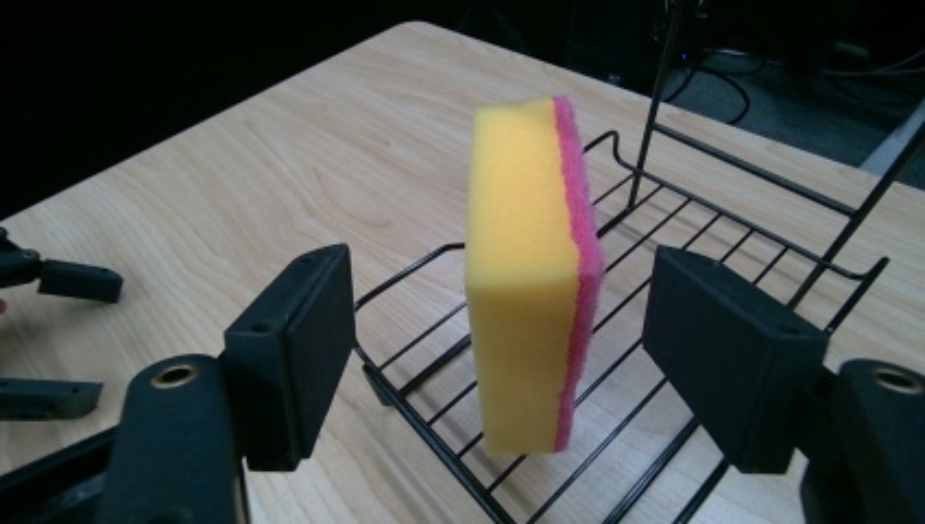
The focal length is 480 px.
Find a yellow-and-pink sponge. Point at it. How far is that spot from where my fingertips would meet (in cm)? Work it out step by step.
Where the fingertips would meet: pixel (499, 289), depth ≈ 11.2 cm
Yellow-and-pink sponge: pixel (531, 274), depth ≈ 9.8 cm
Forward = object depth - fingertip depth = 9.8 - 11.2 = -1.4 cm
Right of the fingertips ≈ 0.5 cm
Down from the fingertips ≈ -0.4 cm
Straight-line distance = √(forward² + right² + down²) = √((-1.4)² + 0.5² + (-0.4)²) = 1.5 cm
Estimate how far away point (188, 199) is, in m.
0.367
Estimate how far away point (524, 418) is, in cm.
14.7
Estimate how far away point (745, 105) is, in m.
1.466
